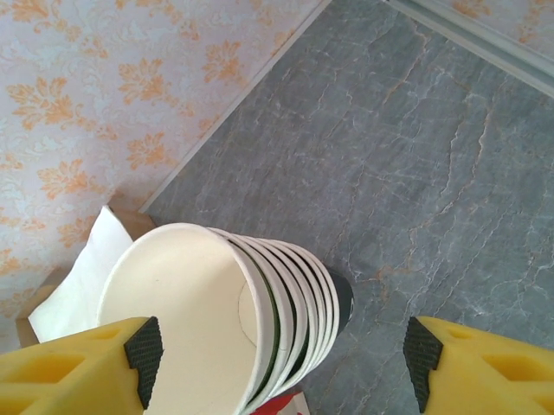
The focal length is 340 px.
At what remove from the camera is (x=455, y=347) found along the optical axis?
0.07 m

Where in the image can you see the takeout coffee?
[343,301]

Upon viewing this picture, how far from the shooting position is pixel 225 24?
36.8 cm

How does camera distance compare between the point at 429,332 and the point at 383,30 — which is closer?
the point at 429,332

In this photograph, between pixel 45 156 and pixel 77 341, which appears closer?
pixel 77 341

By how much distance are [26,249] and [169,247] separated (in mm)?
348

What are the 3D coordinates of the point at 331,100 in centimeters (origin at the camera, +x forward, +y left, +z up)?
(36.7, -5.5, 11.3)

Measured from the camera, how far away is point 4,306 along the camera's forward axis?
45.2 cm

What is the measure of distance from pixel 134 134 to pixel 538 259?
16.30 inches

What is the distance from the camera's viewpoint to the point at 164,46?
0.34m

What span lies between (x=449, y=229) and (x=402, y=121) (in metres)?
0.11

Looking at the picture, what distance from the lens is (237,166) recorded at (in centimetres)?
40.1

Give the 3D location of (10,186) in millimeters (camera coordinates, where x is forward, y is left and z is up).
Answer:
(346, 279, 19)

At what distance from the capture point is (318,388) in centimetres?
31.1

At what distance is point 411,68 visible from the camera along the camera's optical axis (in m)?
0.34

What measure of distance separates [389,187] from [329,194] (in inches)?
2.32

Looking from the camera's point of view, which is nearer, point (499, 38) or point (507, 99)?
point (507, 99)

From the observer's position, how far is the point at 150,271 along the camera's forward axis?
175 millimetres
